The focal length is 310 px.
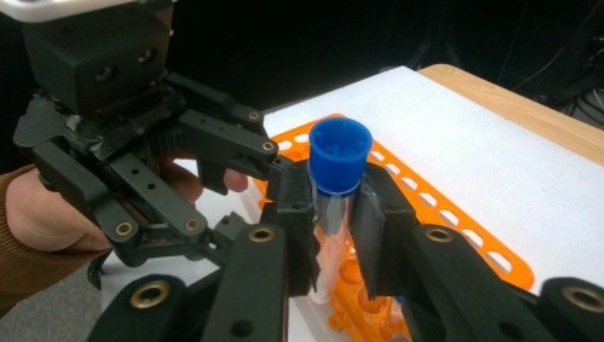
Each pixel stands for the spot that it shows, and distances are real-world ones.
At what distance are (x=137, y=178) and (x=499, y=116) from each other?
1.446 feet

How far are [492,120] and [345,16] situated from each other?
944mm

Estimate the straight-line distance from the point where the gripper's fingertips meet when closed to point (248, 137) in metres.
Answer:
0.062

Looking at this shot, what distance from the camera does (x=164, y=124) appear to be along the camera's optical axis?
0.155 meters

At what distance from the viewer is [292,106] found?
0.477 meters

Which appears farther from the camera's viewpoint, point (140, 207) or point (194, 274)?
point (194, 274)

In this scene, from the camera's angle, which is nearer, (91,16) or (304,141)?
(91,16)

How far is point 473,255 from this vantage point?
62 mm

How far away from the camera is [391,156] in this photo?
30.3 centimetres

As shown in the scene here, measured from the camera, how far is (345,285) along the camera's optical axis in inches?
8.24

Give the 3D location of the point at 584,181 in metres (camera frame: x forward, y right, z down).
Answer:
(0.315, 0.290, 0.012)

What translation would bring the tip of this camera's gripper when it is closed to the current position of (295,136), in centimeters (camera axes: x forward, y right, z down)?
(23.4, -1.5, -4.5)

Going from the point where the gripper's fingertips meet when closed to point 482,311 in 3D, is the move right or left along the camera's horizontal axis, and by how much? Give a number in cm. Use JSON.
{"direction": "right", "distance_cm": 1.9}

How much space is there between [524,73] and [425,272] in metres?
1.563

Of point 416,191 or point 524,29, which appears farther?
point 524,29

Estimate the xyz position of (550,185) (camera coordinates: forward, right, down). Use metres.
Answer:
(0.316, 0.256, 0.016)

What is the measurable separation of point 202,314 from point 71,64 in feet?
0.361

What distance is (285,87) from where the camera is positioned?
1172 mm

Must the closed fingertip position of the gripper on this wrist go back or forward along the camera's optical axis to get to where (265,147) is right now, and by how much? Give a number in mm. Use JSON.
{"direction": "forward", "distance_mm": 45}

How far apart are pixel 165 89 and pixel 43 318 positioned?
51.25 inches

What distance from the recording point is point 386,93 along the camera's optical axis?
479 millimetres

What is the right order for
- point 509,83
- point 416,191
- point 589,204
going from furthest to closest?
point 509,83, point 589,204, point 416,191

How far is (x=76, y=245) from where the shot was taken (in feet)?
0.685

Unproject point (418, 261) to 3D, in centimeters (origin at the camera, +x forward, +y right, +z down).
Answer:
(6.5, 2.4, 1.9)

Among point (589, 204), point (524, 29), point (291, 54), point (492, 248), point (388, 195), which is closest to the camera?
point (388, 195)

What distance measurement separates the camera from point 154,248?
0.398 ft

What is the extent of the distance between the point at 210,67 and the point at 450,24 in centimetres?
106.9
